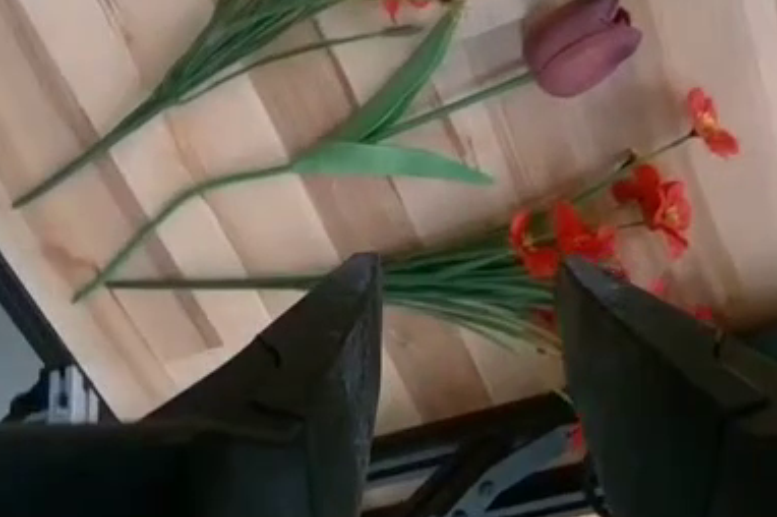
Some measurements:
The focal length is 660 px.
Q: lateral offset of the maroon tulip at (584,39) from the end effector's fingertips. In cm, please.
5.7 centimeters right
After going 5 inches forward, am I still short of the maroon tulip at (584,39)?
Yes
